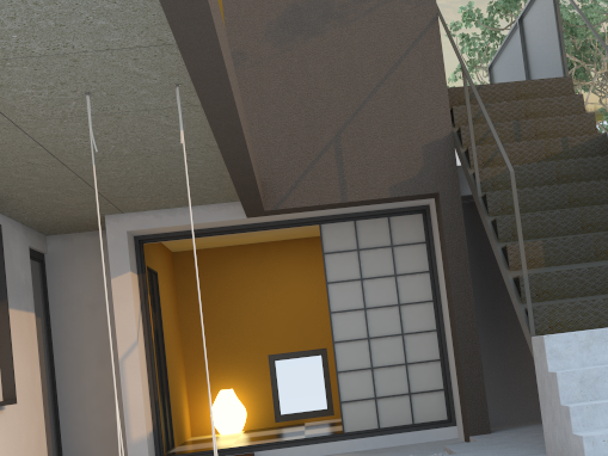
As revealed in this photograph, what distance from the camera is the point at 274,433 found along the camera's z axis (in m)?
10.5

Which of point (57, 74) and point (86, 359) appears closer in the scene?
point (57, 74)

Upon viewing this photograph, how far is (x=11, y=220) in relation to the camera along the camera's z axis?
8.49m

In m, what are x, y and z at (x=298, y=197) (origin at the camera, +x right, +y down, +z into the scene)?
(-0.04, -0.24, 8.52)

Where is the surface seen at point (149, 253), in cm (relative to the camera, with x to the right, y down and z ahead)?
(-143, 24, 1005)

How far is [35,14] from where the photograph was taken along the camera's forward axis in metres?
4.00

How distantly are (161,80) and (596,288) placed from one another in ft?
10.6

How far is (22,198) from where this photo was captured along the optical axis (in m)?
7.68

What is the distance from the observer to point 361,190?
8529 millimetres

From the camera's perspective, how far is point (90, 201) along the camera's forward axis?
8062mm

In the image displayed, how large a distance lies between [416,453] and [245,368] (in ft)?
13.1

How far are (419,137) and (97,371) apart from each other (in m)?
3.52

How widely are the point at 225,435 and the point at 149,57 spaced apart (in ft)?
24.0

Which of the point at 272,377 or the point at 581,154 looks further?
the point at 272,377

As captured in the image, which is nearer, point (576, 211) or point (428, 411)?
point (576, 211)

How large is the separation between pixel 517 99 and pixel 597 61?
6982 mm

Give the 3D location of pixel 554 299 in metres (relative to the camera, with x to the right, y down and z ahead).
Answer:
(1.62, 0.46, 6.70)

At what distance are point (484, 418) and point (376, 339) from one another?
130 cm

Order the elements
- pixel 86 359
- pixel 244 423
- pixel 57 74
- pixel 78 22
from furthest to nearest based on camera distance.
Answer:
pixel 244 423 → pixel 86 359 → pixel 57 74 → pixel 78 22

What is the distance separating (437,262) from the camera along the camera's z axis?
905 cm

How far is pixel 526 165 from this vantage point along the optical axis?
782 cm

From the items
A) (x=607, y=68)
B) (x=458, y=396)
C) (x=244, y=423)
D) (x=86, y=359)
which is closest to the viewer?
(x=458, y=396)

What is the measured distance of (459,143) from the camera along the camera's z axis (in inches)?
331
